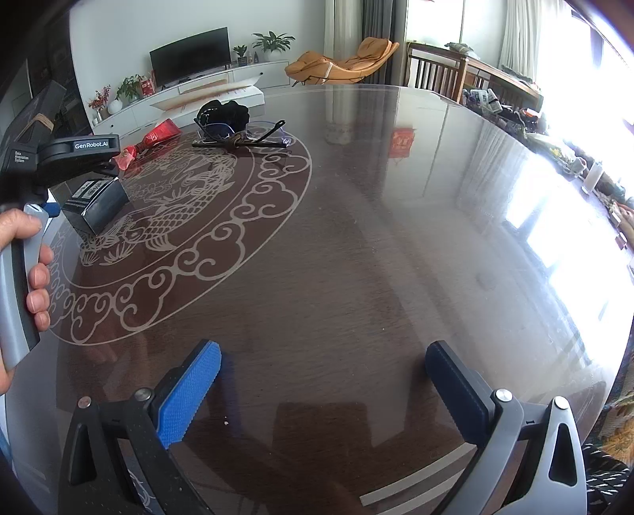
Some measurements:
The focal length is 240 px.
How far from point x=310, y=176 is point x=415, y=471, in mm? Around 223 millimeters
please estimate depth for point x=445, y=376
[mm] Around 87 millimeters
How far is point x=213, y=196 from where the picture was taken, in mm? Around 190 millimeters
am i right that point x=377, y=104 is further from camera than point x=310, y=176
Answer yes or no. Yes
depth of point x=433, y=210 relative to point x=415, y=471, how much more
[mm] Around 101 millimeters
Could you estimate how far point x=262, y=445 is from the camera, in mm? Around 88 millimeters
